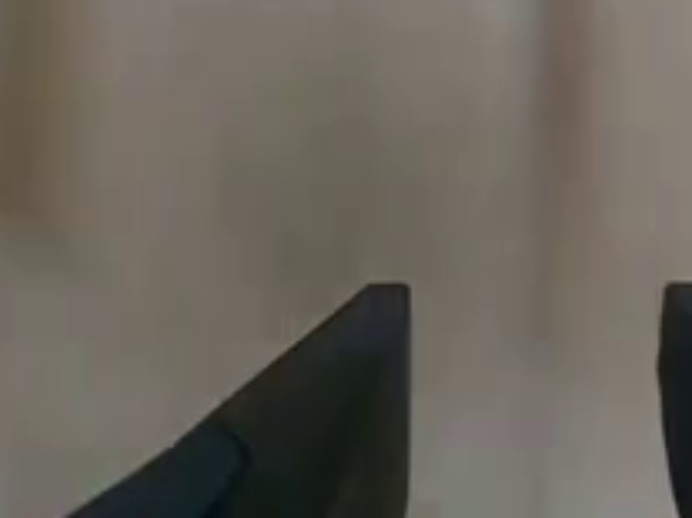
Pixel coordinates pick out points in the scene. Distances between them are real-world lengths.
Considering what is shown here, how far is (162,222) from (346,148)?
3.8 centimetres

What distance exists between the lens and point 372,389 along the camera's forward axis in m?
0.082

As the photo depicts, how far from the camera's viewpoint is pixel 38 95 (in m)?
0.212

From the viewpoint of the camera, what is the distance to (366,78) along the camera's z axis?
0.208 m

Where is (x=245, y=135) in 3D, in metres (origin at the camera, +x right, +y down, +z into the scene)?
(-0.019, -0.024, 0.210)

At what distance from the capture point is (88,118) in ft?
0.695

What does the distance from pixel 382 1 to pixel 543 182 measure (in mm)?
47

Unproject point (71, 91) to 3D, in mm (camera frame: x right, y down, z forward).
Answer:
(-52, -32, 212)

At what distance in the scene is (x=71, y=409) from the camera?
0.214 m

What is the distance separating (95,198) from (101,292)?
0.059ft

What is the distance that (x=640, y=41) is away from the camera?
204 mm

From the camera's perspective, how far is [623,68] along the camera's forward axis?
0.670 ft

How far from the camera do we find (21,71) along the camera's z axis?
8.37 inches

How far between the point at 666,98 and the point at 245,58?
82 millimetres

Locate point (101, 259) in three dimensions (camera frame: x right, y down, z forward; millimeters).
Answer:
(-46, 0, 212)

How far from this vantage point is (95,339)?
8.38 inches
